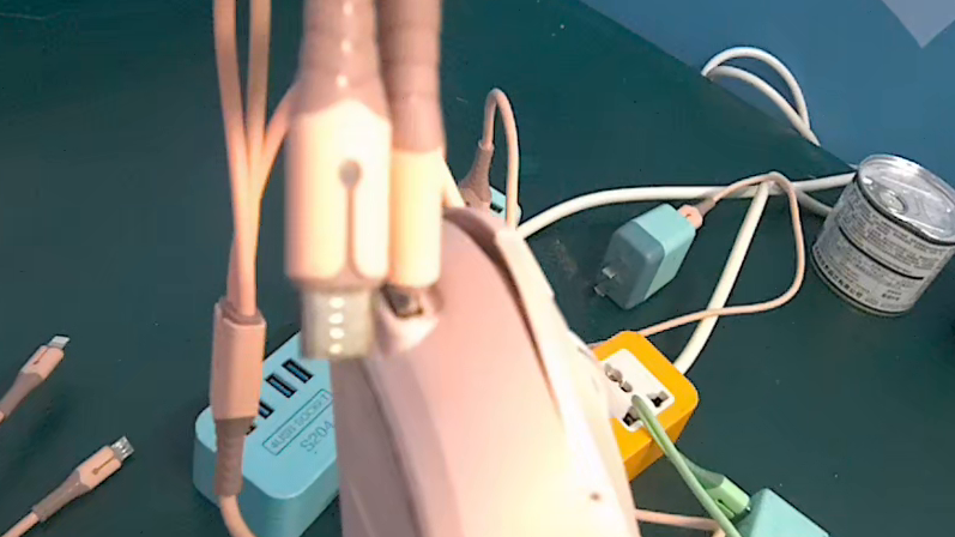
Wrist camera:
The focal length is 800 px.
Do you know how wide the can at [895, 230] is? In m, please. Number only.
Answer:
0.090
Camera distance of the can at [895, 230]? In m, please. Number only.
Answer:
0.457
